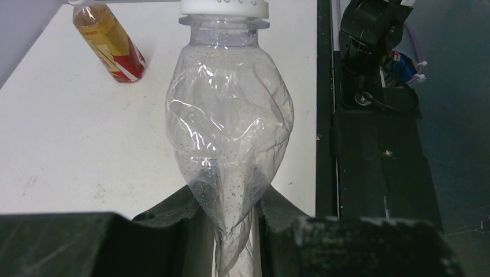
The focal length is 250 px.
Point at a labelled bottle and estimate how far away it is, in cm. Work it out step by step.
Pixel: (96, 22)
Opposite edges: (91, 48), (121, 26)
Apparent size = √((121 - 91)² + (48 - 26)²) = 37 px
Real size ≈ 6.6 cm
Distance = focal length × real size / apparent size = 250 × 6.6 / 37 = 44.6 cm
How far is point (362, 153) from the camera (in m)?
0.40
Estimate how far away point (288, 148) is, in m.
0.42
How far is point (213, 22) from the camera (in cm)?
8.2
